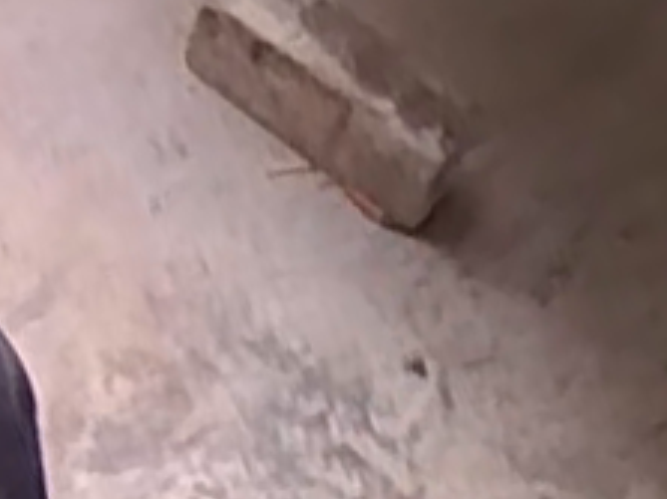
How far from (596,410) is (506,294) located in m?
0.106

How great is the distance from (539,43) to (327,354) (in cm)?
36.3

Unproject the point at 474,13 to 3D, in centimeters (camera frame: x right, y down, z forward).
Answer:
(11.1, -18.9, 142.0)

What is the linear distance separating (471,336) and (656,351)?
0.139 m

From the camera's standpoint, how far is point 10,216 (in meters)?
1.213

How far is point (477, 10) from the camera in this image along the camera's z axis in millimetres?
1422

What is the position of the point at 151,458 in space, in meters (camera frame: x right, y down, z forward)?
(-0.115, 0.132, 1.086)

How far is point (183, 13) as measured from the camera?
1.367 meters

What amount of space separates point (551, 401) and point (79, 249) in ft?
1.134

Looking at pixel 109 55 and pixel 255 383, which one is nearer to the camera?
pixel 255 383

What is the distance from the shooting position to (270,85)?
125.3cm

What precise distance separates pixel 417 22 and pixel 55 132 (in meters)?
0.319

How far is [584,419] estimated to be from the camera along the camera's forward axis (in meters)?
1.224

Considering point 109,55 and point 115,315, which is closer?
point 115,315

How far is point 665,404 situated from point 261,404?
0.985 ft

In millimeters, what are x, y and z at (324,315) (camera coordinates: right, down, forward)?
(-7, 46, 1203)

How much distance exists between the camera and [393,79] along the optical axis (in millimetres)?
1262

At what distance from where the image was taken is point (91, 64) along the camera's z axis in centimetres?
128.6

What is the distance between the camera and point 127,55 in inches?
53.62

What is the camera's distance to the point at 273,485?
1110 mm
